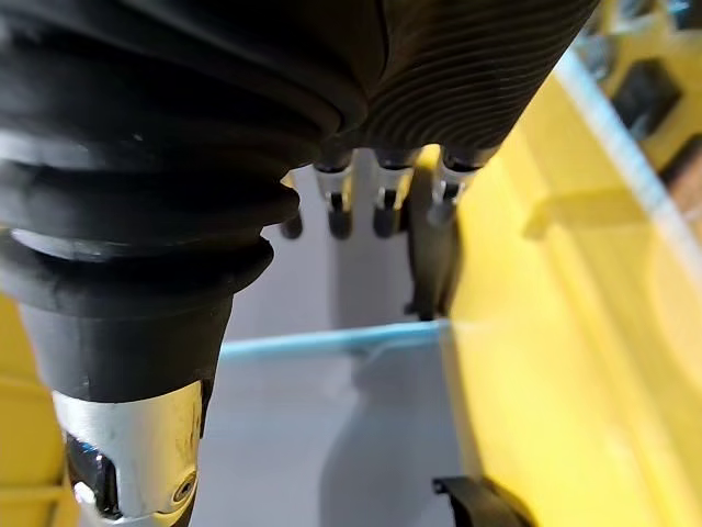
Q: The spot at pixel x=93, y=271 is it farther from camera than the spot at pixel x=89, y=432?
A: no
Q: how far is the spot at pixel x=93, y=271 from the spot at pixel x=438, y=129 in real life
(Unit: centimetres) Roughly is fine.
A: ~9 centimetres
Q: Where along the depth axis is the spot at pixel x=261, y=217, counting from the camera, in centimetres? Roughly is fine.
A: ~7 centimetres
